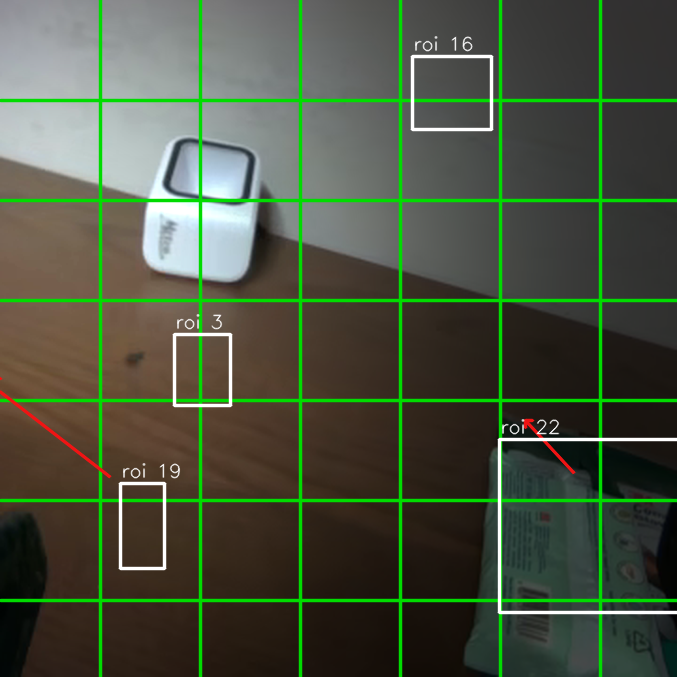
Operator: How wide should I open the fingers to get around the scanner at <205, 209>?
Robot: About 8.8 centimetres
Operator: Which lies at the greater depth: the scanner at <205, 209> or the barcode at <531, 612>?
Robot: The scanner
